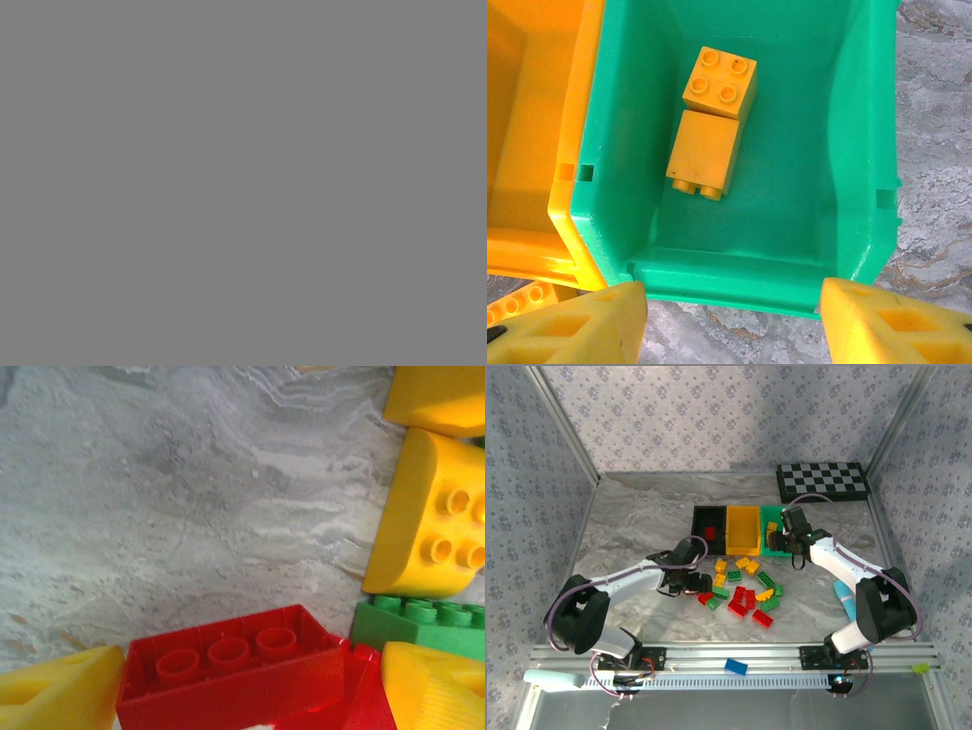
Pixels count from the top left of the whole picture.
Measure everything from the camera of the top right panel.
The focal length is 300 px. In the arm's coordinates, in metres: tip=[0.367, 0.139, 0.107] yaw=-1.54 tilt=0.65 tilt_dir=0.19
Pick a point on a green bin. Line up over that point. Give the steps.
Green bin: pixel (737, 273)
Spot straight below the gripper: (745, 277)
Offset right in the image ~ -0.004 m
Offset up in the image ~ 0.002 m
Image right, in the arm's axes = (cos(yaw), sin(yaw)) = (cos(-1.54), sin(-1.54)) = (0.031, -1.000)
Image up, in the arm's axes = (-sin(yaw), cos(yaw)) = (1.000, 0.031)
Move = offset right * image right + offset up * image up = -0.004 * (0.031, -1.000) + 0.002 * (1.000, 0.031) = (0.002, 0.004) m
Goal = tip + move = (0.367, 0.139) + (0.002, 0.004) = (0.369, 0.143) m
Length of the move = sqrt(0.002**2 + 0.004**2) = 0.004 m
Lined up already (within 0.02 m)? 0.004 < 0.02, so yes
